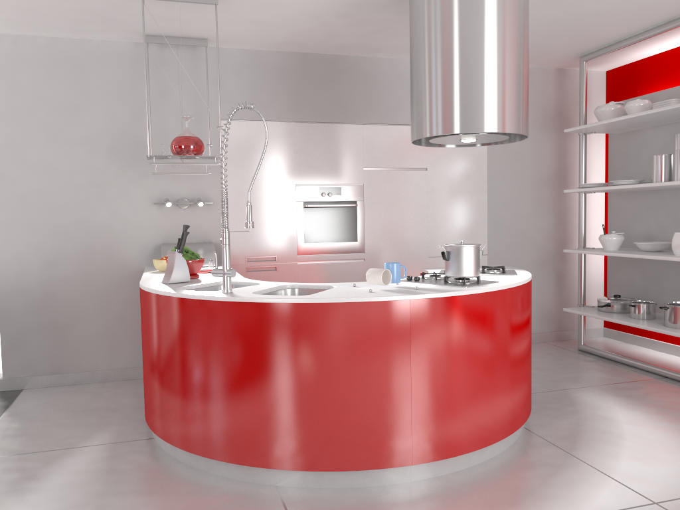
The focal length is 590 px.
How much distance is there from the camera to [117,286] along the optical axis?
4554 mm

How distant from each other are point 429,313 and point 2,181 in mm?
3381

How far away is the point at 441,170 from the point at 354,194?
84cm

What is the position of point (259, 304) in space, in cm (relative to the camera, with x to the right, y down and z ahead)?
(-36, 22, 265)

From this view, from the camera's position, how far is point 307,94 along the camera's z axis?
16.1 feet

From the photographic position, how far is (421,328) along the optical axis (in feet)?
8.77

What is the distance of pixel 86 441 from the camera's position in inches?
131

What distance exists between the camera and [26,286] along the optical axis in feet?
14.3

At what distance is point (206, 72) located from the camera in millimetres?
4468

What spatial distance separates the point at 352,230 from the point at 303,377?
2.57 meters

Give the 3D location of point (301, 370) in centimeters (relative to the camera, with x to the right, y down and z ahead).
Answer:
(-17, 52, 263)

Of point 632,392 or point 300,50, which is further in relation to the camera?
point 300,50

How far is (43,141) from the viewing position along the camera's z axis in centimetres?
435

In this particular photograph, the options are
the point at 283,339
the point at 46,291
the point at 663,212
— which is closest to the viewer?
the point at 283,339

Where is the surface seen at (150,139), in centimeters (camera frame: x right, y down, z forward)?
(-141, -86, 438)

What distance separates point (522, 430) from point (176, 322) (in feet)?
6.62

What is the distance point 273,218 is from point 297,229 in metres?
0.22

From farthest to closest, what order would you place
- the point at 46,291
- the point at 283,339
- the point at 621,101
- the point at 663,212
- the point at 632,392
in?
1. the point at 621,101
2. the point at 663,212
3. the point at 46,291
4. the point at 632,392
5. the point at 283,339

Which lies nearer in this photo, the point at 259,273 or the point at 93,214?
the point at 93,214

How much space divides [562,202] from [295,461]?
4062mm

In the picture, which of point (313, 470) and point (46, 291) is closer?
point (313, 470)

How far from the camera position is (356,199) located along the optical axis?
5066mm

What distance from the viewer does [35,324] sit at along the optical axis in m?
4.40
